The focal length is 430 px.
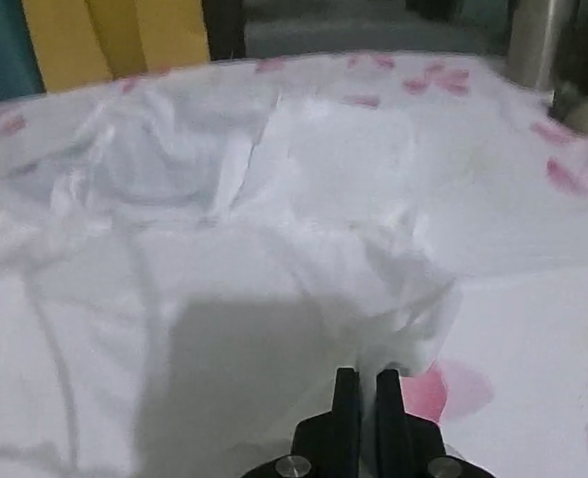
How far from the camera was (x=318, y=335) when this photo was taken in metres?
0.203

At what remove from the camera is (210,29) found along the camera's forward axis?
597mm

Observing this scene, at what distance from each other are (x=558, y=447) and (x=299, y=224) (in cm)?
19.0

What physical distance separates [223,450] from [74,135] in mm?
304

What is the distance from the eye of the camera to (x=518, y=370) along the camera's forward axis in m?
0.172

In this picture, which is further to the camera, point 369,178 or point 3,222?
point 3,222

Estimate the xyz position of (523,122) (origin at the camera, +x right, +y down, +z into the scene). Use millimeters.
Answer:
(221, -120, 372)

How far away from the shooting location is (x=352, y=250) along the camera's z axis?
24.4 cm

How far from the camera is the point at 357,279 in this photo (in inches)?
8.95

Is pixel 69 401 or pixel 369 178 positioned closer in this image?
pixel 69 401

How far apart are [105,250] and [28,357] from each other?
9.0 cm

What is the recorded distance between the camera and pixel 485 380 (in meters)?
0.171

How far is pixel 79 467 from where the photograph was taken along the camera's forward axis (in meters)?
0.158

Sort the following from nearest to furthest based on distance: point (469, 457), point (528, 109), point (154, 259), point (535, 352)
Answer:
point (469, 457)
point (535, 352)
point (154, 259)
point (528, 109)

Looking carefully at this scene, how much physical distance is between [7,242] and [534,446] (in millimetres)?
379

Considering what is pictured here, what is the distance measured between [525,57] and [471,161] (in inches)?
9.23

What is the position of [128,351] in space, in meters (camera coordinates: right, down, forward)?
(-0.087, 0.055, 0.206)

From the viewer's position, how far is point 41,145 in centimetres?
43.5

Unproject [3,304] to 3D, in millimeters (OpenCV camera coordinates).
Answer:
(-199, 38, 242)

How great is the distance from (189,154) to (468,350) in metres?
0.220

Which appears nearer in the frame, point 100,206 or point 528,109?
point 100,206

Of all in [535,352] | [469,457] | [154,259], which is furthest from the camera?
[154,259]

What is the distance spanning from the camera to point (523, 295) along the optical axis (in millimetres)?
206
